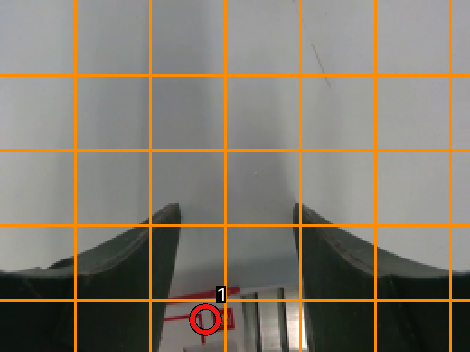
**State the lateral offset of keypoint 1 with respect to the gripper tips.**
Left: 1.5cm

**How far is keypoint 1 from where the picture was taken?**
Approx. 14.0cm

